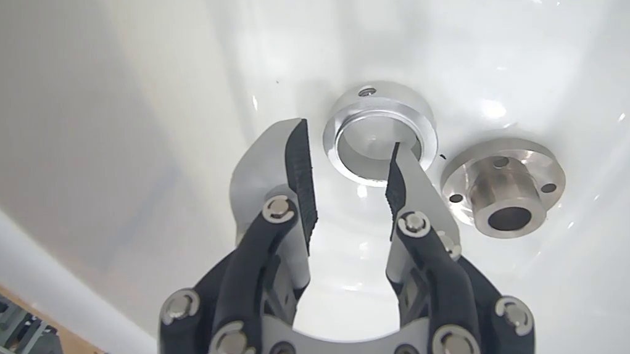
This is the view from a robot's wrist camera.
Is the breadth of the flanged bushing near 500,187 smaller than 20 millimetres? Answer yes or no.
No.
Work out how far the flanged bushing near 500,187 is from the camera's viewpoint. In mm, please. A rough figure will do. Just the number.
127
